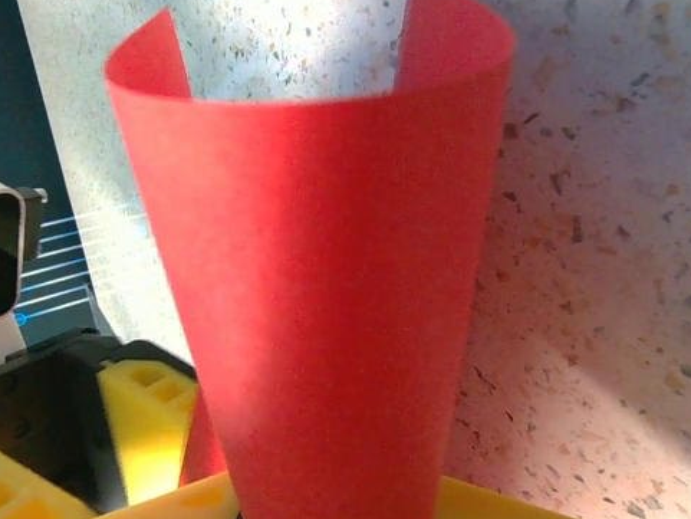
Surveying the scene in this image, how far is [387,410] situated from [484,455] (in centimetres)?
9.4

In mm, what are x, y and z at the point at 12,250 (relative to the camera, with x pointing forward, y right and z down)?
(162, -99, -3)

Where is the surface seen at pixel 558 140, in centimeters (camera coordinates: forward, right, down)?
(9.4, 3.5, -1.9)

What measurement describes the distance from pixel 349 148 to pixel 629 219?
67 millimetres

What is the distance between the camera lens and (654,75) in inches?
3.13

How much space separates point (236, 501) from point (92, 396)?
0.122m

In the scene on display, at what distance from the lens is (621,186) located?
88 mm

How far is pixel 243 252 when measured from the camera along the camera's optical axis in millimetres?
42

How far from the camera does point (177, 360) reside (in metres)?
0.186

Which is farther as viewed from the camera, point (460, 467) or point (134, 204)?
point (134, 204)

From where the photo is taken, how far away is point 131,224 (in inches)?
15.00

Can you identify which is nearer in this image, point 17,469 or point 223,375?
point 223,375

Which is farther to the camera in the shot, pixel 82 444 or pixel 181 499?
pixel 82 444

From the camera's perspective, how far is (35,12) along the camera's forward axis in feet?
1.466

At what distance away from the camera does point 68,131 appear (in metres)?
0.479

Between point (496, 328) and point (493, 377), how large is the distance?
1.2 centimetres

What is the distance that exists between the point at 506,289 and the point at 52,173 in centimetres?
61.3

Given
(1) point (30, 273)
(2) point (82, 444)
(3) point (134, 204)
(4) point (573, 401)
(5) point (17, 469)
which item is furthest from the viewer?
(1) point (30, 273)

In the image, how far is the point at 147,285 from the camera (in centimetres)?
39.4

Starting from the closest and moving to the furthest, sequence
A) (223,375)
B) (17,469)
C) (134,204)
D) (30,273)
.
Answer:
(223,375) → (17,469) → (134,204) → (30,273)

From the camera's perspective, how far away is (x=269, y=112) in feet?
0.118

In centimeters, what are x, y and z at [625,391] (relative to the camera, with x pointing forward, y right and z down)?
(9.6, 4.8, 2.3)

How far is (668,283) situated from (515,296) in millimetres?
30
